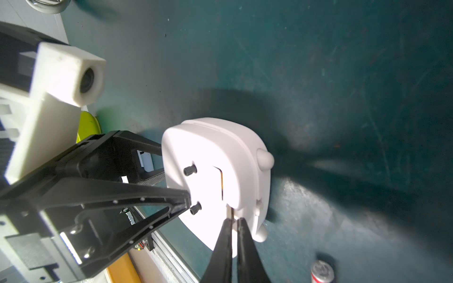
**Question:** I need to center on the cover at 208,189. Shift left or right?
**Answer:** The cover at 208,189? left.

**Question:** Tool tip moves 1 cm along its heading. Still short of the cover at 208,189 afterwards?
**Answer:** Yes.

